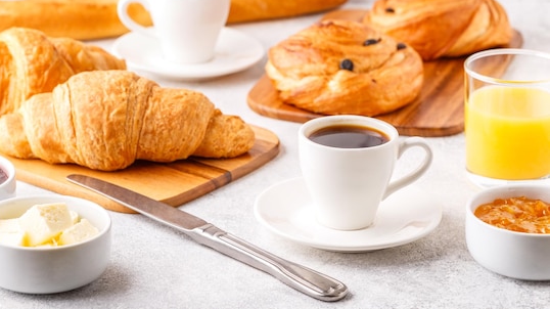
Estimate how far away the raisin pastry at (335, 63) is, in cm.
121.8
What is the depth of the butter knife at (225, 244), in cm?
101.1
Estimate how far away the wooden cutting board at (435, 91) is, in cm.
122.2
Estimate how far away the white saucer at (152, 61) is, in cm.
131.6
